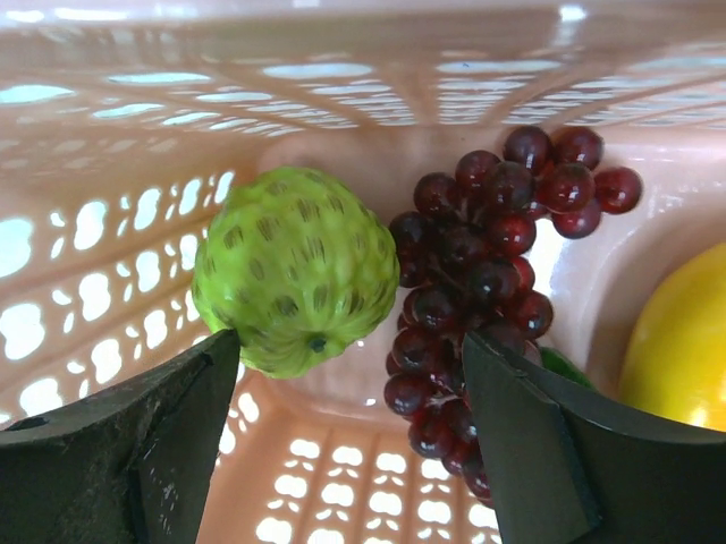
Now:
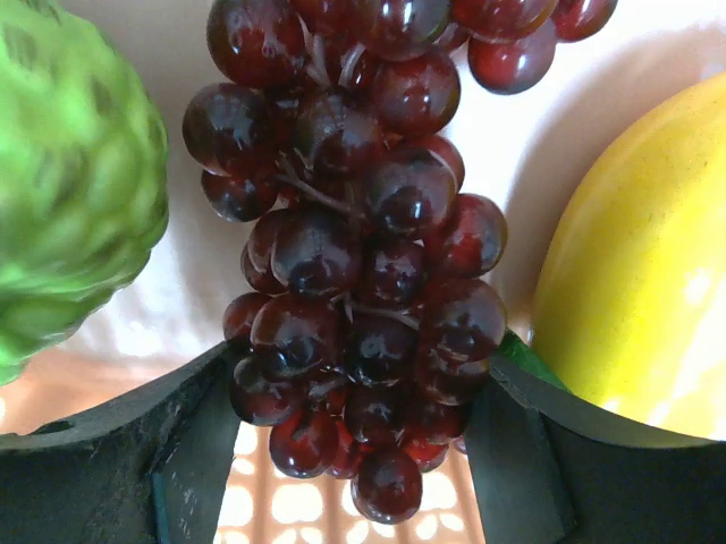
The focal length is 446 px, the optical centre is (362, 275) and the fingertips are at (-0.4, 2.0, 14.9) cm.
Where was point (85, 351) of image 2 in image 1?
[303, 390]
